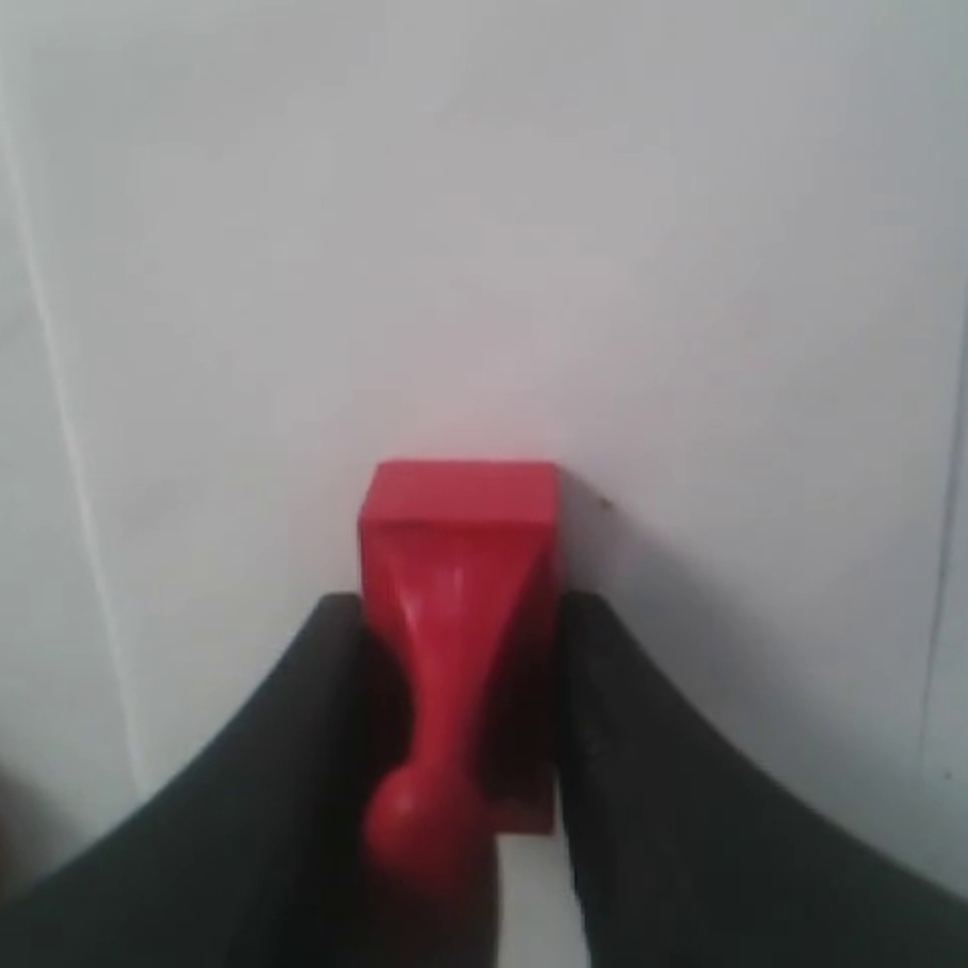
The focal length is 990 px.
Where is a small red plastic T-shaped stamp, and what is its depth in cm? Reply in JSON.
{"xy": [456, 535], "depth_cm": 9.8}
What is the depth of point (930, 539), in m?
0.115
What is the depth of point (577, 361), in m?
0.114
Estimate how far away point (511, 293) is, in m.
0.112
